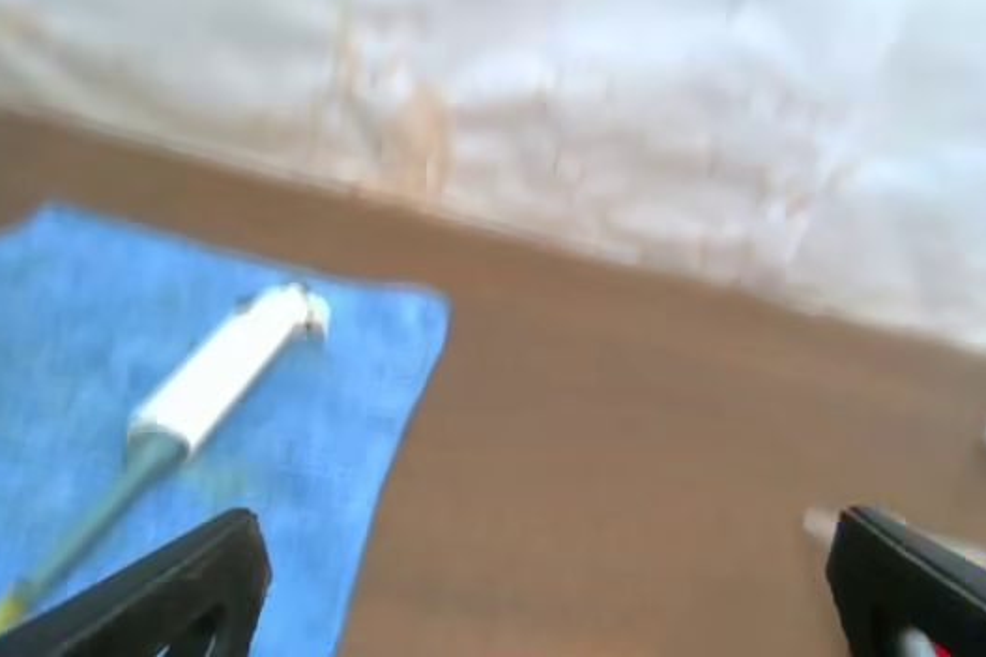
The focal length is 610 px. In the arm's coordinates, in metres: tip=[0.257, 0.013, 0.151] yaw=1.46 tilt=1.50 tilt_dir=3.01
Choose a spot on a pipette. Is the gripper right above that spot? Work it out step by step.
Pipette: pixel (210, 388)
Where the gripper would land: below the image
Gap right in the image ≈ -0.141 m
Gap up in the image ≈ 0.166 m
Image right, in the arm's axes = (cos(yaw), sin(yaw)) = (cos(1.46), sin(1.46)) = (0.111, 0.994)
Image up, in the arm's axes = (-sin(yaw), cos(yaw)) = (-0.994, 0.111)
Move = gap right × image right + gap up × image up = -0.141 × (0.111, 0.994) + 0.166 × (-0.994, 0.111) = (-0.181, -0.122) m
Target = tip + move = (0.257, 0.013) + (-0.181, -0.122) = (0.076, -0.109) m
Length of the move = √((-0.181)² + (-0.122)²) = 0.218 m
Lined up (within 0.02 m)? 0.218 ≥ 0.02, so no
